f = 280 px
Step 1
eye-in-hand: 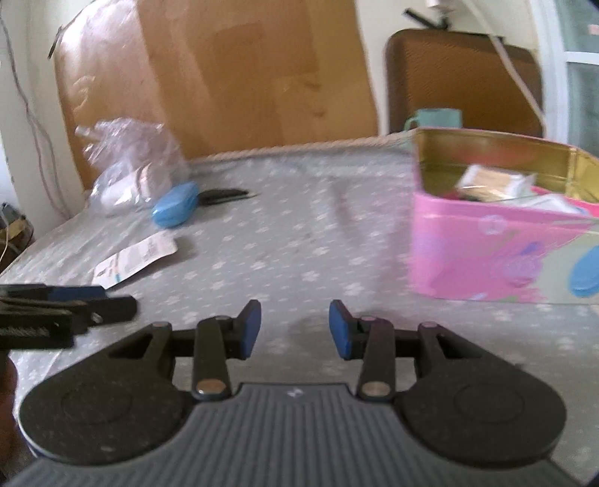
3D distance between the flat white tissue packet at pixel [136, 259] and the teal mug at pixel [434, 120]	47.5 cm
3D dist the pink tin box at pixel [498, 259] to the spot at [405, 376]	8.9 cm
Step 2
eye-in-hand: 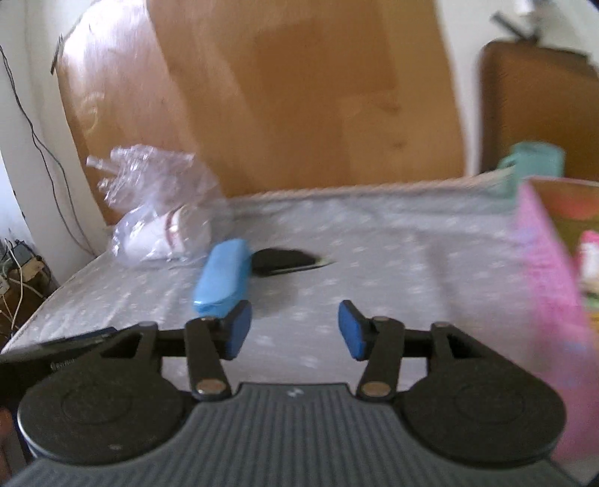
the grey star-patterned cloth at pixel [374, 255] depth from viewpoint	31.3 cm
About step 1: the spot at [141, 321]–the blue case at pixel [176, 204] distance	18.9 cm
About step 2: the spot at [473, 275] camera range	23.1 cm
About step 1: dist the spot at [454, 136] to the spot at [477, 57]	19.8 cm
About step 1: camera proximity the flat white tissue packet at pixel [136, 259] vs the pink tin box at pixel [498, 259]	the pink tin box
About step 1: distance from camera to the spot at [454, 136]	35.0 cm
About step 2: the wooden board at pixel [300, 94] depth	33.5 cm
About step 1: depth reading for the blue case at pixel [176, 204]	34.4 cm
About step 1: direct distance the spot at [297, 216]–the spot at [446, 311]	20.2 cm
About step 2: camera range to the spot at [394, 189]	37.0 cm
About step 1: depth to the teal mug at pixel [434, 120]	38.5 cm
